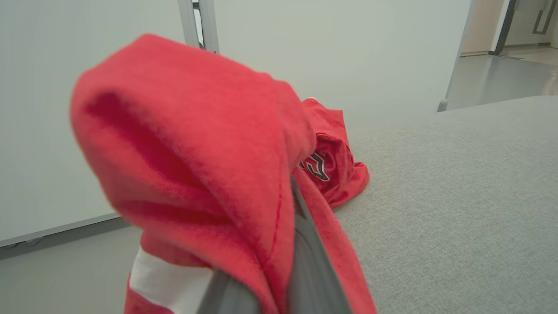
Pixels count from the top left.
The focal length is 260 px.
Input: Tell me the distance from the viewpoint to the spot at column 516, row 9. (Unit: metres)
Output: 3.056 metres, roughly.
Input: How far is the spot at column 505, row 7 to the spot at column 540, row 40 in metres?
Output: 1.023 metres or so.
Input: Estimate how far from the lens the spot at column 540, row 40 is. (Unit: metres)
Output: About 3.466 metres.
Input: What's the length of the vector from the spot at column 103, row 313 to the spot at column 85, row 240 in metres?
Output: Best guess: 0.289 metres.
